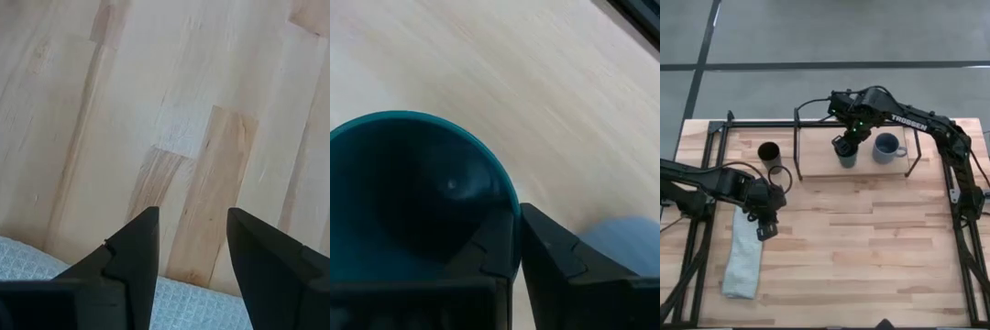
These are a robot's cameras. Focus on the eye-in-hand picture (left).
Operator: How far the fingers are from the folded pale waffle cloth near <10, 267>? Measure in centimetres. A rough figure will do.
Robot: ~17 centimetres
